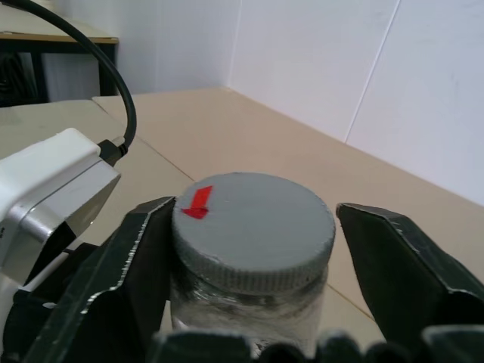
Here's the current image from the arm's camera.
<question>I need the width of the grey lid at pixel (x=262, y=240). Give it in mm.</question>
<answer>Probably around 42 millimetres.</answer>
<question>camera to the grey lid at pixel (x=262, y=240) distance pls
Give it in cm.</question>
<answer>It's roughly 7.4 centimetres from the lens.</answer>
